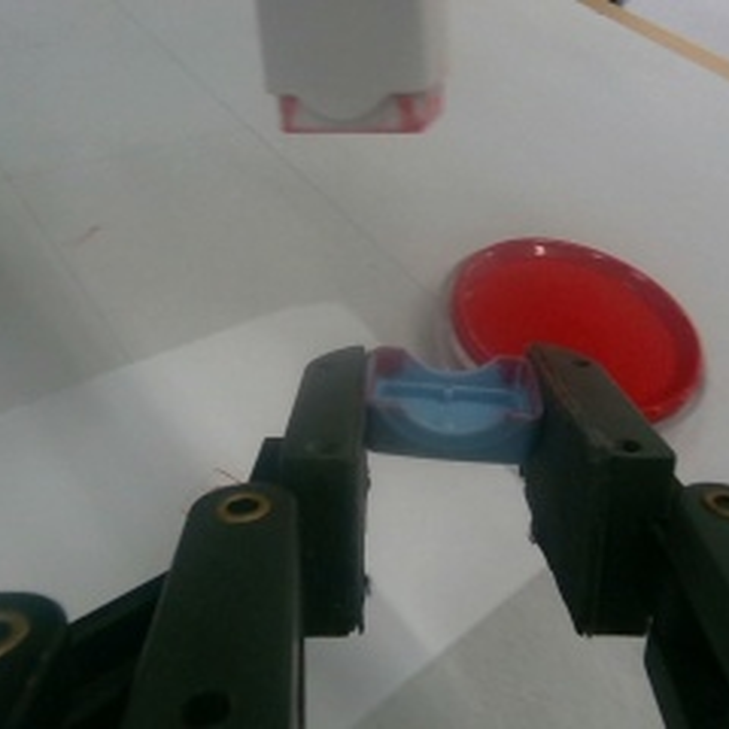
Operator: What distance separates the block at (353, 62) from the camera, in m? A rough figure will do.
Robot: 0.09 m.
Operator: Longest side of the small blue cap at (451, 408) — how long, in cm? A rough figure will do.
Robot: 2 cm.
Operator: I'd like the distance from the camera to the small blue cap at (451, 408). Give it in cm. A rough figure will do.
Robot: 8 cm.
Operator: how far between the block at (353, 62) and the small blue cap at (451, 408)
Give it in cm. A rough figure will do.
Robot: 5 cm.
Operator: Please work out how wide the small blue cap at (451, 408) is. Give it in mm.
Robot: 11 mm.
